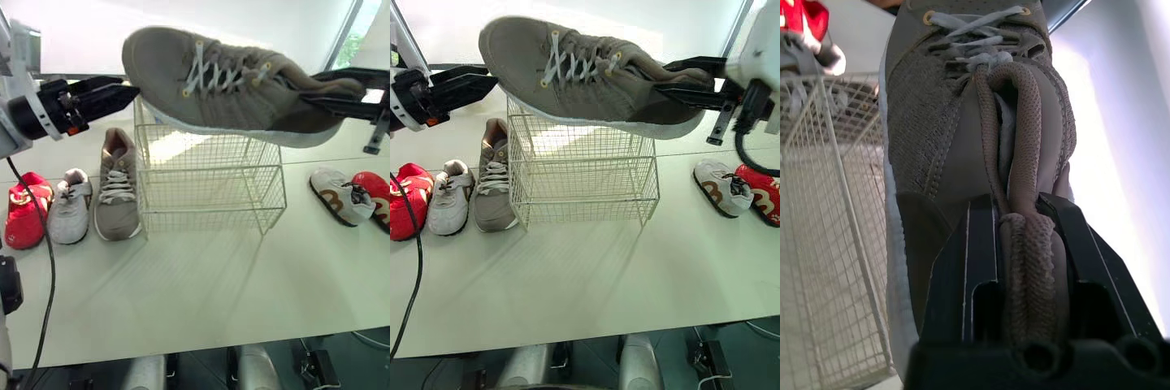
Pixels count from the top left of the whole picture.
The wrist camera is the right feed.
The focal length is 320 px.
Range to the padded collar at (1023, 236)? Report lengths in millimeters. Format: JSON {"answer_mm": 70}
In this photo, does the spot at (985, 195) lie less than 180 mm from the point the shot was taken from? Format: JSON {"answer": true}
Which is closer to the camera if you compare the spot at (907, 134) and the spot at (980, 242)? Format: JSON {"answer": "spot at (980, 242)"}
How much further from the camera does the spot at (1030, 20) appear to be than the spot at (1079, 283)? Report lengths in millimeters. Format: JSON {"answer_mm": 72}
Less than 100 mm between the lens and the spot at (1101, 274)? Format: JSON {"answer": true}
